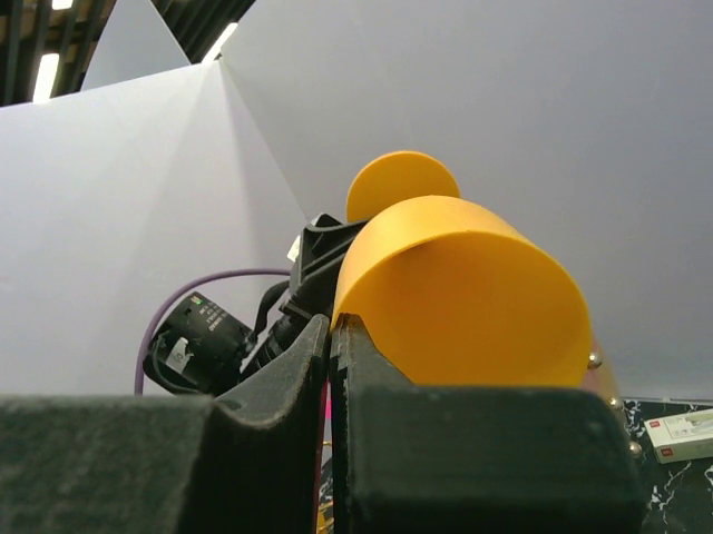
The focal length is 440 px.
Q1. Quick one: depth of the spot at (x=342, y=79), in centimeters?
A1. About 87.1cm

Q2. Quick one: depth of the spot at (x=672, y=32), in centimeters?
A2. About 53.0cm

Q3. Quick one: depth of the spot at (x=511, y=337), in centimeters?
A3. About 17.6cm

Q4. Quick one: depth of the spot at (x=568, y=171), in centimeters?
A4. About 68.5cm

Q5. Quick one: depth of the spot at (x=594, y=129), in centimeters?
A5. About 63.4cm

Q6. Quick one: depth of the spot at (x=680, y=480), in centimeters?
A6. About 58.6cm

